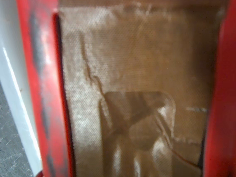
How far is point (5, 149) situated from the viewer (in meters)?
0.245

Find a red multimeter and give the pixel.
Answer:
(137, 83)

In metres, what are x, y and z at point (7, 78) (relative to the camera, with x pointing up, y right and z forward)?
(0.006, -0.072, 0.107)

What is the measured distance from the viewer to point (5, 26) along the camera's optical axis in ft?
0.353

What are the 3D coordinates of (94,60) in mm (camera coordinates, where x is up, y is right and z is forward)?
(9, -8, 53)

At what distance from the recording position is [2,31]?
0.107 m

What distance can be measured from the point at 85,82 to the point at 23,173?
271mm

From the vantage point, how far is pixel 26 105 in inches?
4.23

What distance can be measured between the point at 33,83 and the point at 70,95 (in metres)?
0.014

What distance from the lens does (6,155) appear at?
246 mm

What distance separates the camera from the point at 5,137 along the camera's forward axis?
242 millimetres

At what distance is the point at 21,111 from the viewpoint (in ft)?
0.350

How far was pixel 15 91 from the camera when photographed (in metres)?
0.107
